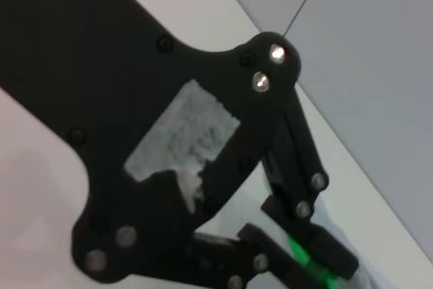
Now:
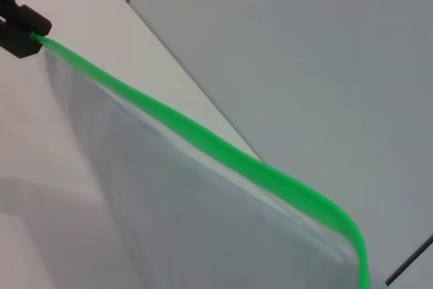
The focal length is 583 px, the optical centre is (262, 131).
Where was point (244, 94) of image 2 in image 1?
[392, 157]
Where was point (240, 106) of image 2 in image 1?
[386, 169]
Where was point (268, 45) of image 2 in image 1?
[426, 112]
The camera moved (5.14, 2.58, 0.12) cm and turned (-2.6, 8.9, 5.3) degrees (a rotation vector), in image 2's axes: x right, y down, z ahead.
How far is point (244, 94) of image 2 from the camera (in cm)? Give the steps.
In image 1: (392, 157)
Lens distortion: small
Corrected for the turn = (392, 157) rotated by (2.6, -8.9, -5.3) degrees = (300, 123)
Disparity in x = 300 − 244 = 56 px
Pixels from centre = 300 − 262 = 38 px
Depth = (focal length × move right − pixels from centre × move ahead) ÷ disparity = (583 × 5.14 − 38 × 0.12) ÷ 56 = (2996.62 − 4.56) ÷ 56 = 2992.06 ÷ 56 = 53.4 cm
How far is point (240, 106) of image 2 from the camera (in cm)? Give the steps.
In image 1: (386, 169)
Lens distortion: small
Corrected for the turn = (386, 169) rotated by (2.6, -8.9, -5.3) degrees = (295, 135)
Disparity in x = 295 − 240 = 55 px
Pixels from centre = 295 − 262 = 33 px
Depth = (focal length × move right − pixels from centre × move ahead) ÷ disparity = (583 × 5.14 − 33 × 0.12) ÷ 55 = (2996.62 − 3.96) ÷ 55 = 2992.66 ÷ 55 = 54.4 cm
